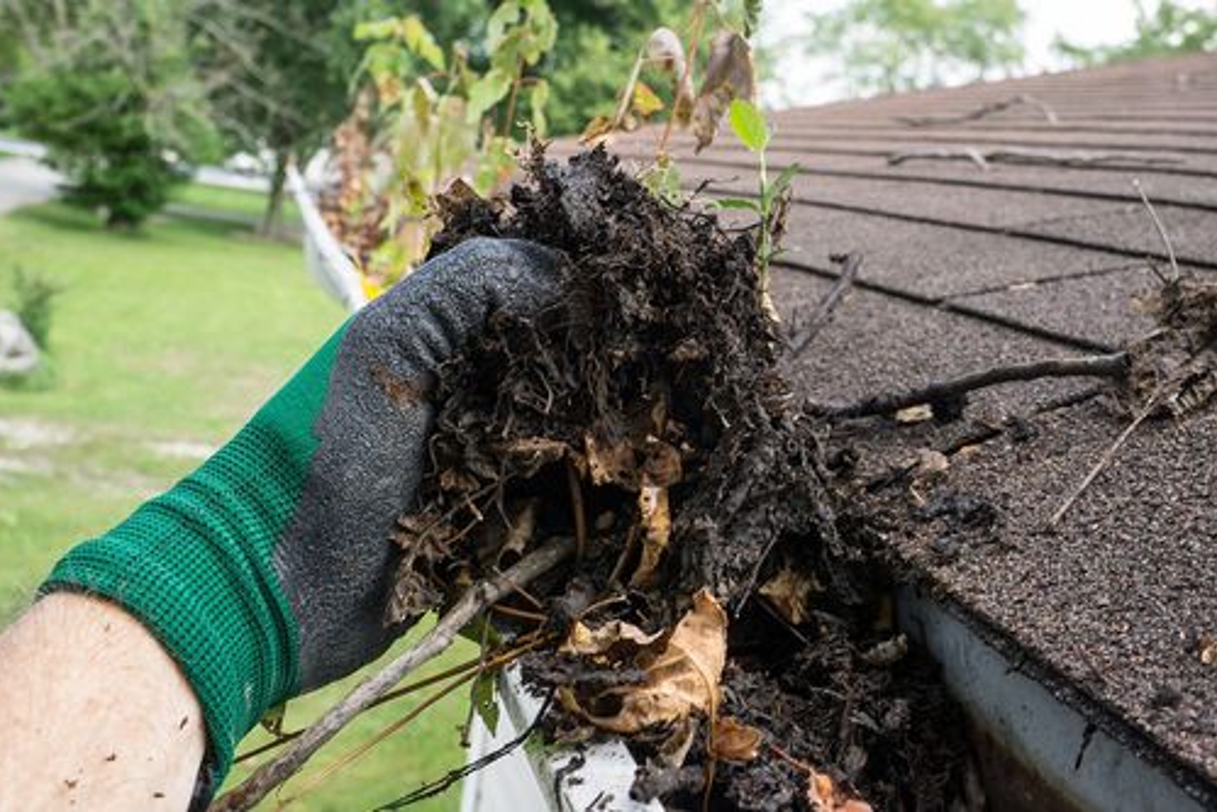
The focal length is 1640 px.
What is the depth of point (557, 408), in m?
0.530
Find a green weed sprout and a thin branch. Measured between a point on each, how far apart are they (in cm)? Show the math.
Green weed sprout: at (767, 191), depth ≈ 61.2 cm
Thin branch: at (976, 384), depth ≈ 59.3 cm
Offset across the image ≈ 10.4 cm
Depth offset = 61.2 - 59.3 = 1.9 cm
Distance = √(offset across the image² + depth offset²) = √(10.4² + 1.9²) = 10.6 cm
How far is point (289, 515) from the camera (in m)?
0.521
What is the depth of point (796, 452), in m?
0.528
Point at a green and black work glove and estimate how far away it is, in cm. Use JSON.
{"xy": [306, 503], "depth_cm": 52.2}
